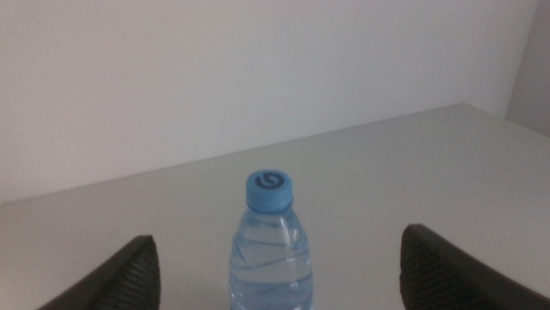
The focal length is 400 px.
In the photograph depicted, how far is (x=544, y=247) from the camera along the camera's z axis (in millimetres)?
455

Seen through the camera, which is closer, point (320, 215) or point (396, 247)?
point (396, 247)

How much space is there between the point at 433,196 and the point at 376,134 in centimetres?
19.6

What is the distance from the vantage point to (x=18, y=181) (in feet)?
1.72

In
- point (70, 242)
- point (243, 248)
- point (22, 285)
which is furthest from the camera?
point (70, 242)

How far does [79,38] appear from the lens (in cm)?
47.6

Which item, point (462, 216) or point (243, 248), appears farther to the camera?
point (462, 216)

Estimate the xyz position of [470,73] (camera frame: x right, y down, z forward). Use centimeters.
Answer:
(37.6, -15.6, 78.6)

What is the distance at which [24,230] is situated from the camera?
0.47 meters

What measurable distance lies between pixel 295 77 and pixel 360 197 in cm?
21.1

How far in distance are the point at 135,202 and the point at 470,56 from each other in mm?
643

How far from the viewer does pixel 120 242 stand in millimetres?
455

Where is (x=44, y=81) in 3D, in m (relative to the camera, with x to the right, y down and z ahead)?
(-0.275, -0.087, 0.482)

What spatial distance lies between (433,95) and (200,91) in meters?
0.45

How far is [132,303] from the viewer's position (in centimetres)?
9.8

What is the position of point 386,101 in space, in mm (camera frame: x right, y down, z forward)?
(198, -96, 725)

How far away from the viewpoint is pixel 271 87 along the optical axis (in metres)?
0.61

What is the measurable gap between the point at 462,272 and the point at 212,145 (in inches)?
21.55

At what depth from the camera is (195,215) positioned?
1.641 ft

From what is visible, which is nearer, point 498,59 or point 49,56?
point 49,56

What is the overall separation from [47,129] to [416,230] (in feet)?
1.70

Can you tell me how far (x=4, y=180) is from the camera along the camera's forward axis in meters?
0.52

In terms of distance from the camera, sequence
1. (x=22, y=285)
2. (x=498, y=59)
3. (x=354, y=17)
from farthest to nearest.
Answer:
1. (x=498, y=59)
2. (x=354, y=17)
3. (x=22, y=285)
